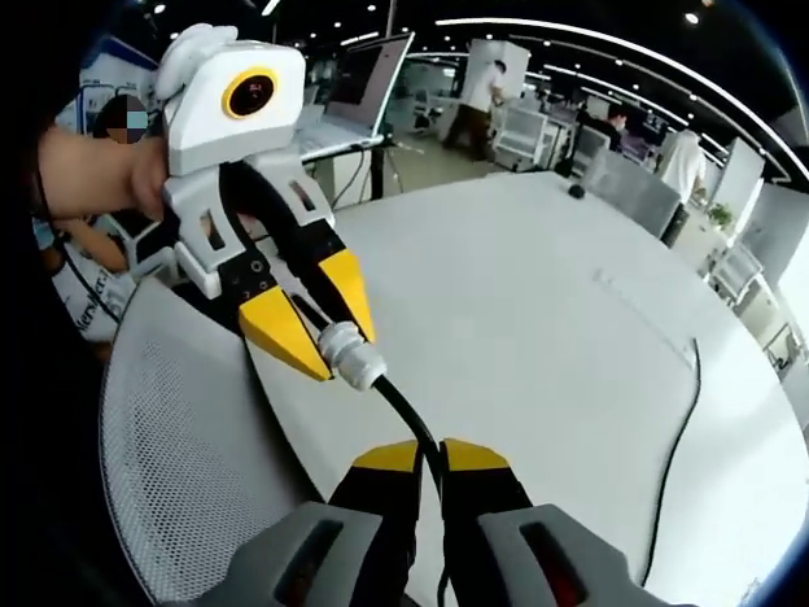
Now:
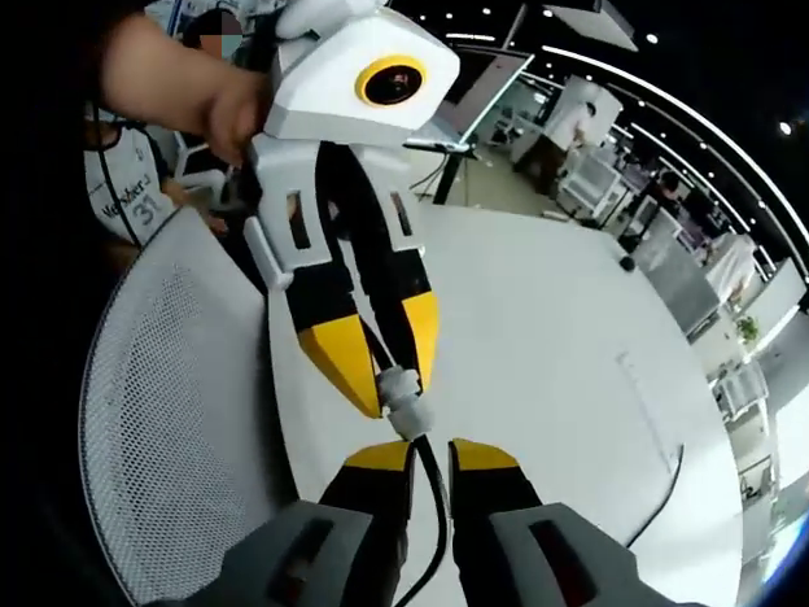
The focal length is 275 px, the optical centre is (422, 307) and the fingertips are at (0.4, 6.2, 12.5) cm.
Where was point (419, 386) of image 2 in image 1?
[362, 337]
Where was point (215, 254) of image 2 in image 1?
[184, 311]
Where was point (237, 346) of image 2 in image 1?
[230, 385]
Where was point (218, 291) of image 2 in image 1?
[197, 343]
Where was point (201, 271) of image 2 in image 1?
[176, 330]
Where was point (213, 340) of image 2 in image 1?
[205, 385]
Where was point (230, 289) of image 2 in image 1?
[207, 339]
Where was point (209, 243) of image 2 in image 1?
[174, 302]
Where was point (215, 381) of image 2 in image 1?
[218, 420]
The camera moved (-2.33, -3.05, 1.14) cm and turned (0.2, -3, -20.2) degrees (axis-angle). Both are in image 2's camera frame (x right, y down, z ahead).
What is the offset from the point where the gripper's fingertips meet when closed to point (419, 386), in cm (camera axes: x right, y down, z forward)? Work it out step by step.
In image 1: (362, 337)
Lens distortion: small
Without the rotation = (362, 337) rotated by (-0.2, 3, 20.2) degrees = (370, 318)
Parallax in y = 318 - 386 = -68 px
Pixels from centre = 318 - 307 = 11 px
Depth = (focal length * move down - pixels from centre * move ahead) / parallax = (275 * (-3.05) - 11 * 1.14) / (-68) = (-838.75 - 12.54) / (-68) = -851.29 / (-68) = 12.5 cm
Right of the camera = (x - centre x) * depth / focal length = (419 - 422) * 12.5 / 275 = -0.1 cm
Down from the camera = (y - centre y) * depth / focal length = (386 - 307) * 12.5 / 275 = 3.6 cm
Offset = (right, down, depth) - fingertips = (-0.1, 3.6, 12.5) - (0.4, 6.2, 12.5) = (-0.5, -2.6, 0.0) cm
If I closed now, would that point be between the fingertips? no
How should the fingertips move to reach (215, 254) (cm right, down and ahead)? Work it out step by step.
In image 1: (184, 311)
Lens distortion: too large to triangulate
Estimated depth ~ 21.9 cm
Right of the camera ~ -21.2 cm
Down from the camera ~ -5.4 cm
Offset = (right, down, depth) - fingertips = (-21.2, -5.4, 21.9) - (0.4, 6.2, 12.5) = (-21.6, -11.6, 9.4) cm
If I closed now, would that point be between the fingertips? no
